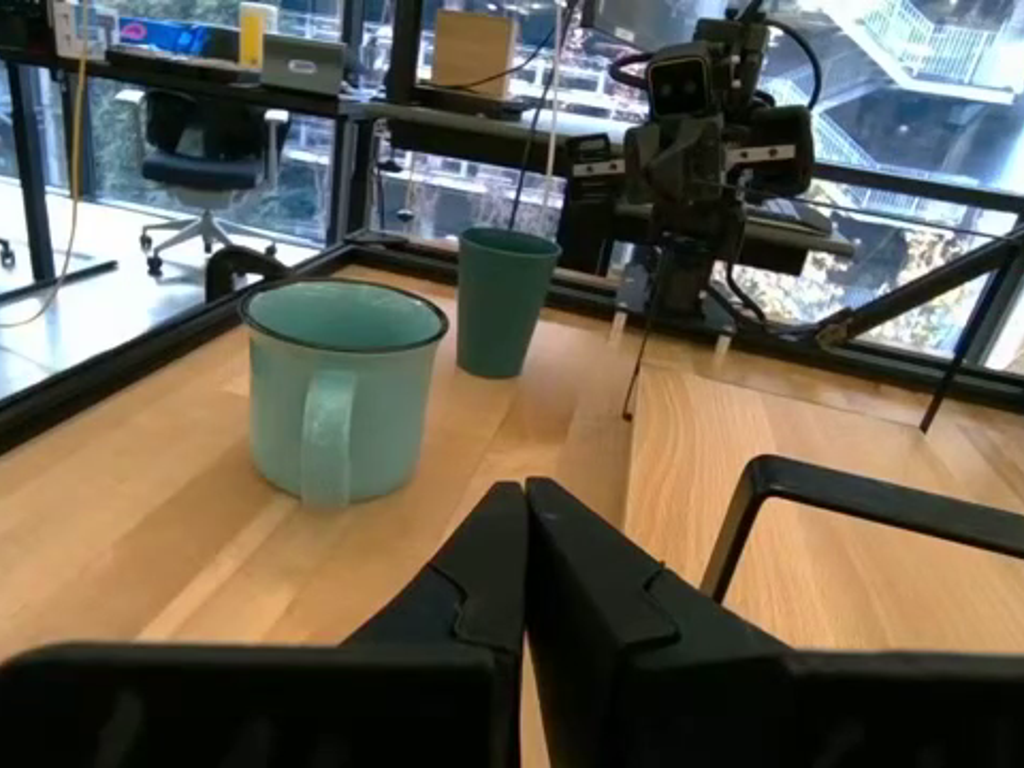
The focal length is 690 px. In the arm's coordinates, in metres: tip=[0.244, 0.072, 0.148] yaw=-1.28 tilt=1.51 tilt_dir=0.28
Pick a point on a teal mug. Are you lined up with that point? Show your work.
Teal mug: at (342, 393)
Spot straight below the gripper: below the picture
Gap right in the picture ~ -0.056 m
Gap up in the picture ~ 0.209 m
Picture right, in the arm's axes = (cos(yaw), sin(yaw)) = (cos(-1.28), sin(-1.28)) = (0.287, -0.958)
Picture up, in the arm's axes = (-sin(yaw), cos(yaw)) = (0.958, 0.287)
Move = gap right * picture right + gap up * picture up = -0.056 * (0.287, -0.958) + 0.209 * (0.958, 0.287) = (0.184, 0.114) m
Goal = tip + move = (0.244, 0.072) + (0.184, 0.114) = (0.428, 0.186) m
Distance to move = sqrt(0.184**2 + 0.114**2) = 0.216 m
Lined up (within 0.02 m)? 0.216 >= 0.02, so no
